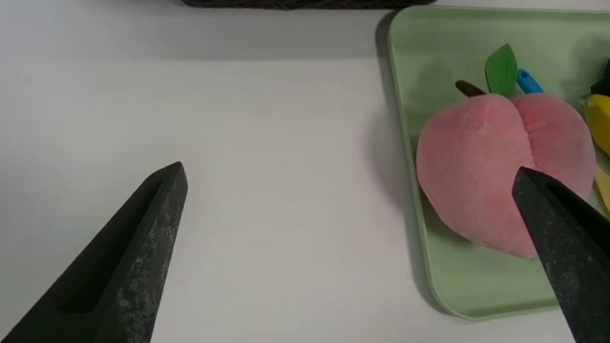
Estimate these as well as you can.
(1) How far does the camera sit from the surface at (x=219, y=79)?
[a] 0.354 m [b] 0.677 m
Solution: [a] 0.354 m
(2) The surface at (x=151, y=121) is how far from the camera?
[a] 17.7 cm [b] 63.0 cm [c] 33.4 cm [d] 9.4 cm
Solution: [c] 33.4 cm
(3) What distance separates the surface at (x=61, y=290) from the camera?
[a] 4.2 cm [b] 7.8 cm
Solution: [b] 7.8 cm
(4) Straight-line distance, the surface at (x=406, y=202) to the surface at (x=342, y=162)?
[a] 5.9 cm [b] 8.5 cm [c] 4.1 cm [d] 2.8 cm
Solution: [a] 5.9 cm
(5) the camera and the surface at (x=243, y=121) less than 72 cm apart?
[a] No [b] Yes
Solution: [b] Yes
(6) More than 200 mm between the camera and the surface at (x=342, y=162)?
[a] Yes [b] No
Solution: [a] Yes
